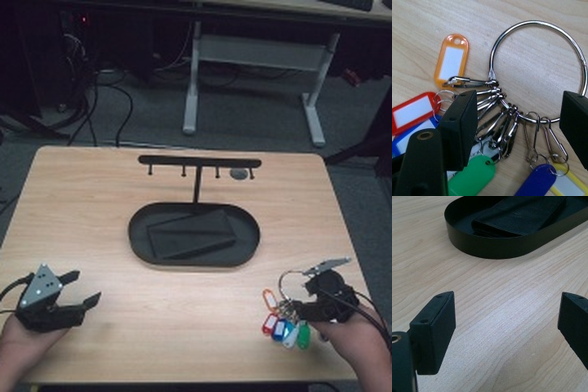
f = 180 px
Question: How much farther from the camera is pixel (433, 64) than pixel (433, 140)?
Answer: roughly 8.0 cm

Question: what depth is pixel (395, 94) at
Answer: roughly 14.2 cm

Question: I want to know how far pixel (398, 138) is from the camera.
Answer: roughly 13.0 cm

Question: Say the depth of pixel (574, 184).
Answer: roughly 13.0 cm

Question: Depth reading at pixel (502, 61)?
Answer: roughly 14.8 cm

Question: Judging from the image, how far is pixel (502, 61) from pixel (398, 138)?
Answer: roughly 9.7 cm

